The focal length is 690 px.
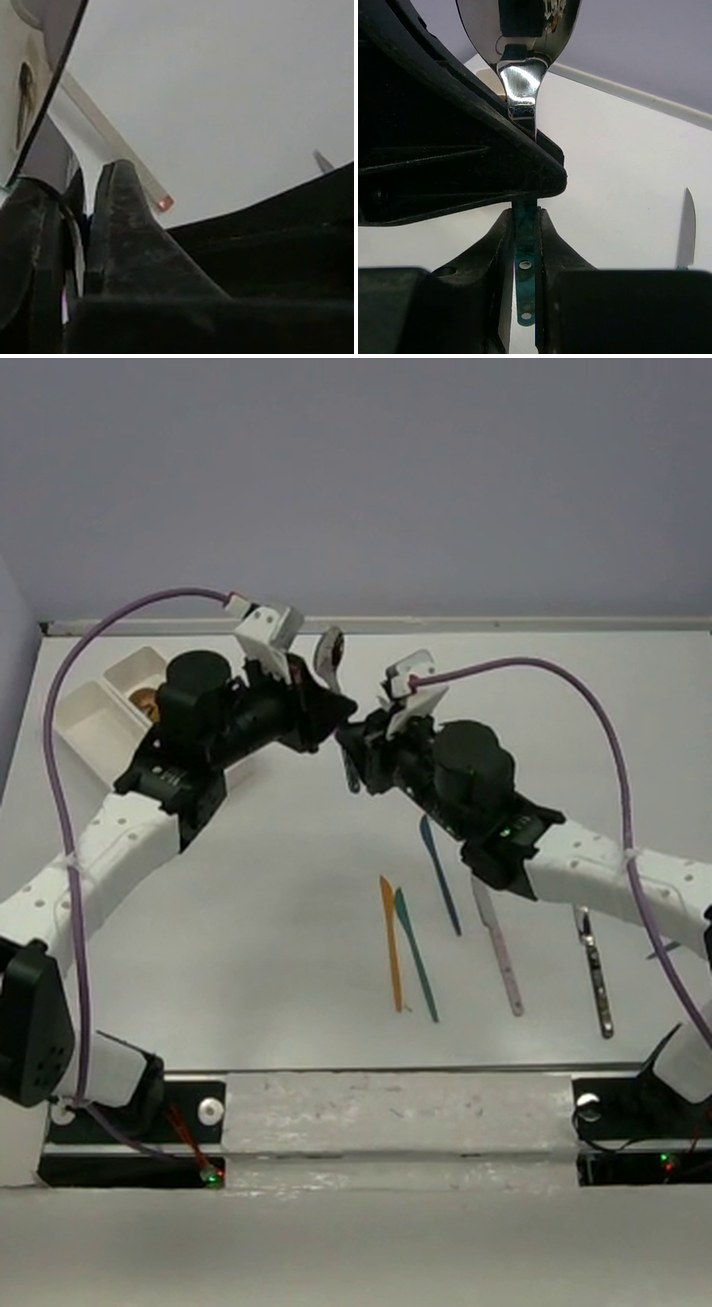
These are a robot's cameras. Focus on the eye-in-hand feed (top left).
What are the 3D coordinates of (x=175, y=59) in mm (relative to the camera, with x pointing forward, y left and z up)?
(511, 1, 88)

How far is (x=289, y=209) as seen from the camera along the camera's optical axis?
155mm

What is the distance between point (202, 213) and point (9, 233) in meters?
0.373

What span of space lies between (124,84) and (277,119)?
123 millimetres

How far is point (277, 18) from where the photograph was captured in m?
0.572

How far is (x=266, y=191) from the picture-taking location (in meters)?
0.499

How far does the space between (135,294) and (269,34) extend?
0.506 m

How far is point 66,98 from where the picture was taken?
459 millimetres

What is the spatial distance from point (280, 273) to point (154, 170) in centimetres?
31.3

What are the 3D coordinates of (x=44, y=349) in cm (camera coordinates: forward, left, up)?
(8.7, 1.6, -2.1)

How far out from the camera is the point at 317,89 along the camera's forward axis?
1.835 ft

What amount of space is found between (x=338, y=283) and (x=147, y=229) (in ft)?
0.230

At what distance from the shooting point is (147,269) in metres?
0.087

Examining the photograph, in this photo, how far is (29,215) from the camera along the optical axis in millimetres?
106

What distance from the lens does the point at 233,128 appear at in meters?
0.507

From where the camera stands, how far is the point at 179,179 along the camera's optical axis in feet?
1.551

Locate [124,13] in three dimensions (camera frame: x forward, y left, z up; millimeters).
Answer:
(506, 39, 122)
